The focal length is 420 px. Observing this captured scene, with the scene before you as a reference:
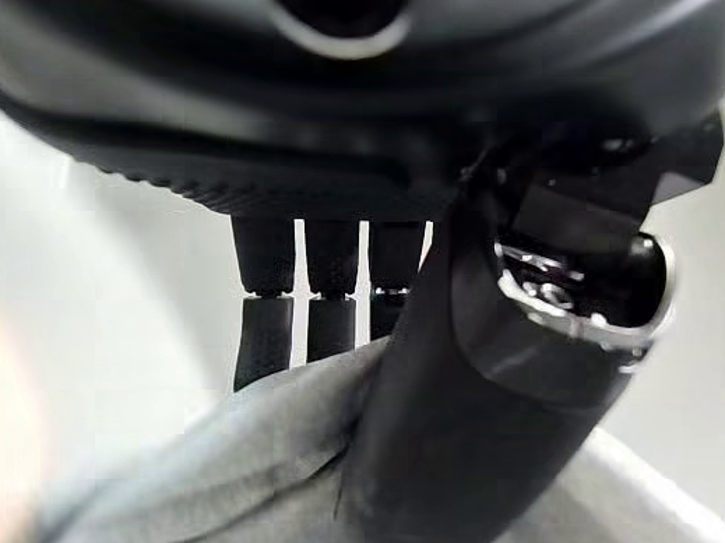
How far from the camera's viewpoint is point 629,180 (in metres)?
0.06

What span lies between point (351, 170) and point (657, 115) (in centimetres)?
4.4

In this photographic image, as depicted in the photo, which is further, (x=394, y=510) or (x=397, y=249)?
(x=397, y=249)

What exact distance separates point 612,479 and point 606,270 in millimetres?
47

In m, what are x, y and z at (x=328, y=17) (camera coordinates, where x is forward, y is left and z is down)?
(0.050, 0.004, -0.029)

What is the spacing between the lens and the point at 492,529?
0.244 ft

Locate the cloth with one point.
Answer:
(194, 501)

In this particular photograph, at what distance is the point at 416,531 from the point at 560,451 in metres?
0.03

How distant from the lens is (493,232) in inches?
2.43

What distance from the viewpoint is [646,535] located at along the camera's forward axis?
0.08 m

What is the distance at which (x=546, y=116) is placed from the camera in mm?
56

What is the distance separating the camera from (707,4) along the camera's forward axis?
4.3 centimetres

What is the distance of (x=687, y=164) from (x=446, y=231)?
0.118 feet

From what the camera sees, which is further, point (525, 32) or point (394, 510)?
point (394, 510)

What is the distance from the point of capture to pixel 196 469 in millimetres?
88

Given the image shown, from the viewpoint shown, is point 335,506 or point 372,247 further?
point 372,247

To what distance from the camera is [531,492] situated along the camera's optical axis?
7.0 cm

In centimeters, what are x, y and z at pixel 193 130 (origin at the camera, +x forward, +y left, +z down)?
(6.2, 2.4, -2.0)
